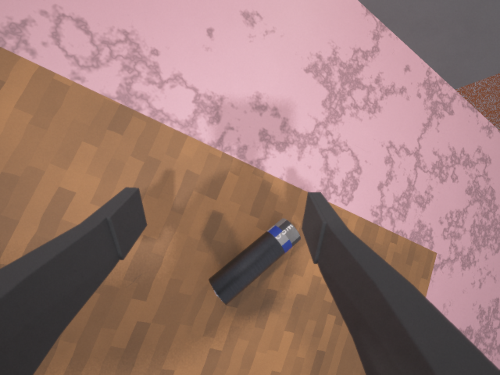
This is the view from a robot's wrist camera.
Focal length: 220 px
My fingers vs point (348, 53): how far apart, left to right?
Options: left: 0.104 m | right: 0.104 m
right: 0.104 m
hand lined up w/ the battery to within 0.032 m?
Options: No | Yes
No
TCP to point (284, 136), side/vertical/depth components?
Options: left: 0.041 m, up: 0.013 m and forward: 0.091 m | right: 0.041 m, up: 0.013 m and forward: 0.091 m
right: 0.041 m, up: 0.013 m and forward: 0.091 m
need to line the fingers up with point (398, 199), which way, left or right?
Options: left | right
right
